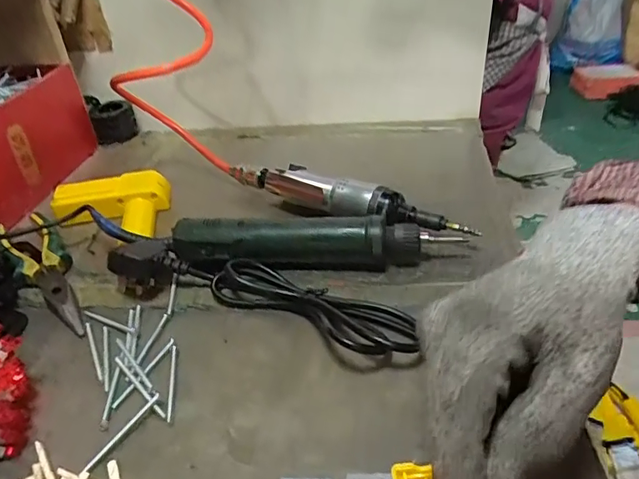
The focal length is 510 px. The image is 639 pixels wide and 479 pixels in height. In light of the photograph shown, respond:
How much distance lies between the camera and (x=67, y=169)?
0.62 meters

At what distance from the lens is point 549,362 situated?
200mm

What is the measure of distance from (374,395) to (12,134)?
46.6 centimetres

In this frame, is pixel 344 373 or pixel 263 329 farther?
pixel 263 329

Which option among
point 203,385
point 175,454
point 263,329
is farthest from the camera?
point 263,329

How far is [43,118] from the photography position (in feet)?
1.93

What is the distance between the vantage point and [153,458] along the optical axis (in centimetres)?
30.2

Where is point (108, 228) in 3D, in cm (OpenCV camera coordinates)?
(-18.9, -1.0, 45.2)

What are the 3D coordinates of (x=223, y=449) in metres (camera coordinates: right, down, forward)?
(-0.058, 0.127, 0.305)

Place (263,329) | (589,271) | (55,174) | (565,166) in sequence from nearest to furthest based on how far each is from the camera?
1. (589,271)
2. (263,329)
3. (55,174)
4. (565,166)

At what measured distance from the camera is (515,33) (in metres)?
1.09

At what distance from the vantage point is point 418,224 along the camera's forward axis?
1.451ft

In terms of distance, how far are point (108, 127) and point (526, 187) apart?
1.56 meters

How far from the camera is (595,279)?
21.9 centimetres

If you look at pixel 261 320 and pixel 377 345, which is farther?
pixel 261 320

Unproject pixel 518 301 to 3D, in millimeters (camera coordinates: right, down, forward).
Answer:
(81, 25, 205)

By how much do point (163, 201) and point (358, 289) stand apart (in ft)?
0.81

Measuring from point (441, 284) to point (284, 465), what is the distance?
7.38 inches

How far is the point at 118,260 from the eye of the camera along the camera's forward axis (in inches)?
15.84

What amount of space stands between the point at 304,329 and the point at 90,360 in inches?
6.12

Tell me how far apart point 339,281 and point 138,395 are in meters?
0.18

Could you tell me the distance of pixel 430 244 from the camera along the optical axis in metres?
0.43

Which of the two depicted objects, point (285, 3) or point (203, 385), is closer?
point (203, 385)
